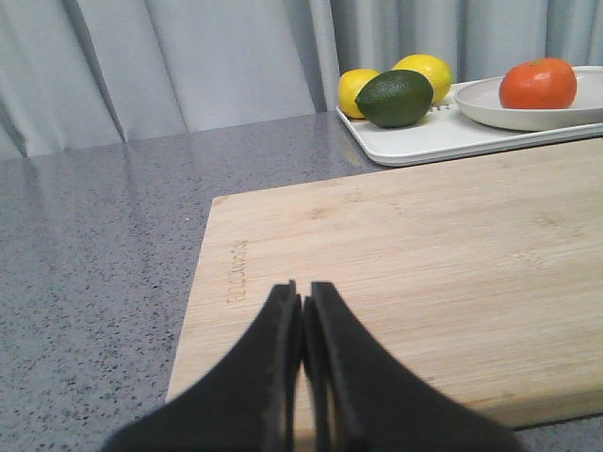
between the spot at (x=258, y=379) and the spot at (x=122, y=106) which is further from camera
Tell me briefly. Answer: The spot at (x=122, y=106), by depth.
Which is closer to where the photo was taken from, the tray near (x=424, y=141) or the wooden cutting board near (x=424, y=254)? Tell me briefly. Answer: The wooden cutting board, I think.
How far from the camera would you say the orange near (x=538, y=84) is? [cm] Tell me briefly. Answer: Close to 45.8 centimetres.
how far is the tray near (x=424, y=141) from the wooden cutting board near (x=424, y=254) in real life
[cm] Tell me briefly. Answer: Close to 24.6 centimetres.
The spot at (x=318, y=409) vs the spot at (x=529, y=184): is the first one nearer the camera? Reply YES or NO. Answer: YES
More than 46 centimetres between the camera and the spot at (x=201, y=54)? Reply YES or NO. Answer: YES
